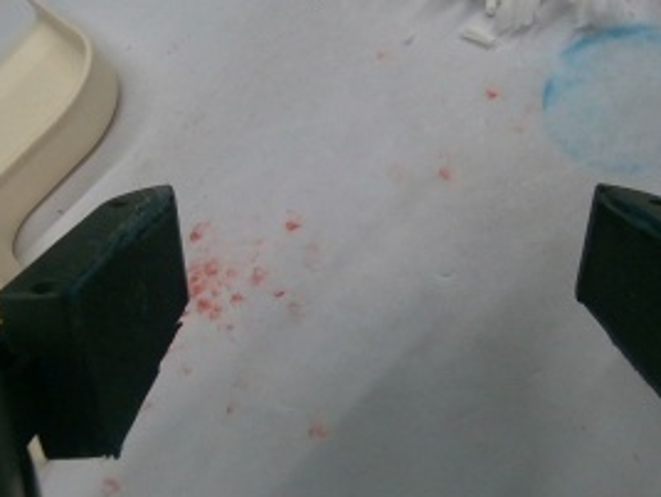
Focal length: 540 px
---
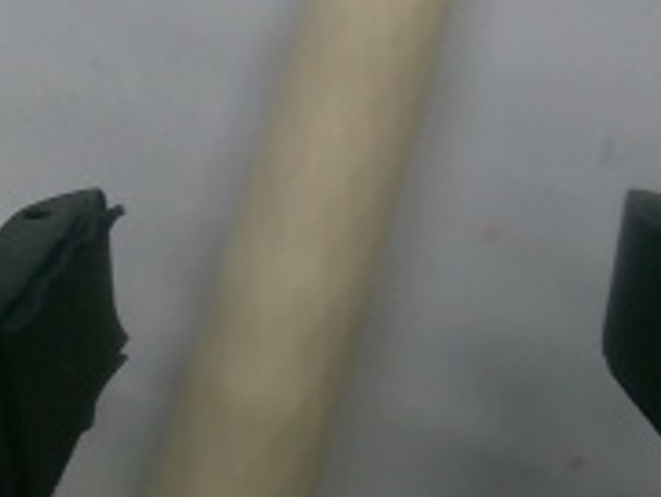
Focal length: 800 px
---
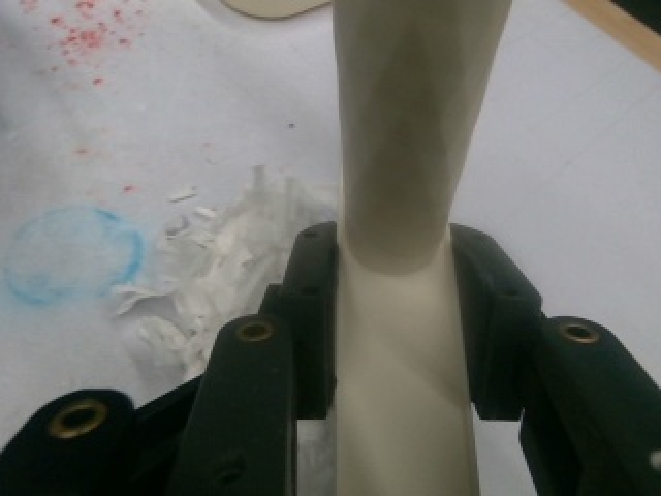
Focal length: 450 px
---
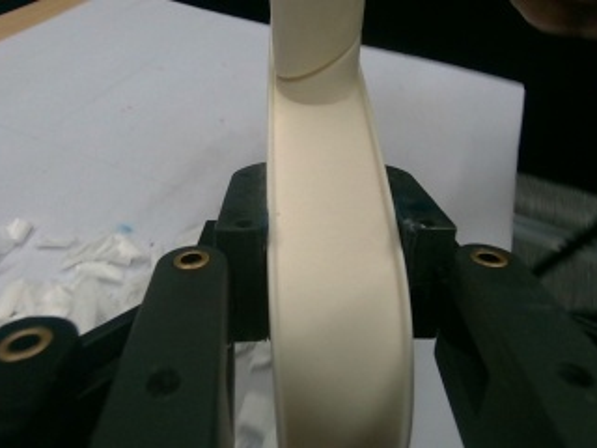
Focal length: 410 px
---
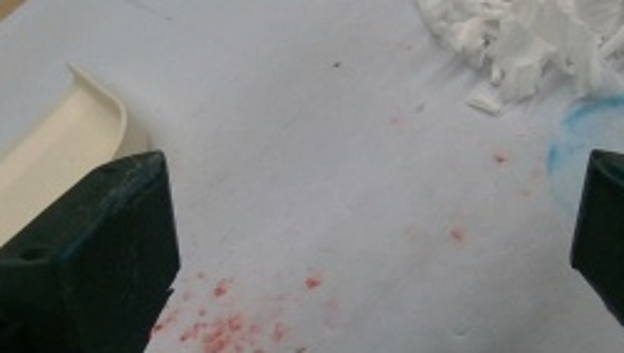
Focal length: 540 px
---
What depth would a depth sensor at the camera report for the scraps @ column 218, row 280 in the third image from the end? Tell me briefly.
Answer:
Approximately 7.2 in.
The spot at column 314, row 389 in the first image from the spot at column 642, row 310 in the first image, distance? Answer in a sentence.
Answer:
It's about 3.0 in.
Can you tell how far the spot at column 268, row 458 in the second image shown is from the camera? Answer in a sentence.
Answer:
The spot at column 268, row 458 in the second image shown sits about 4.2 in away.
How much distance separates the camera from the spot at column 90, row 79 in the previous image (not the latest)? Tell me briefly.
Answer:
Somewhere near 14.5 in.
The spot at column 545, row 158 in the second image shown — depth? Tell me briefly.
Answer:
About 5.4 in from the camera.
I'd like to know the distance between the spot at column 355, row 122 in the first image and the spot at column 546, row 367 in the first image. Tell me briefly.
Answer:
Best guess: 3.6 in.
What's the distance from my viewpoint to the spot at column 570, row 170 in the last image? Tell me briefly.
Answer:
Looks like 6.0 in.
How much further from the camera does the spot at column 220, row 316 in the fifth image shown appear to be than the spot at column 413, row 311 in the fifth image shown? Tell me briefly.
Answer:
0.9 in behind.
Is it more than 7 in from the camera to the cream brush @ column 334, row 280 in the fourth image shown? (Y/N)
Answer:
N
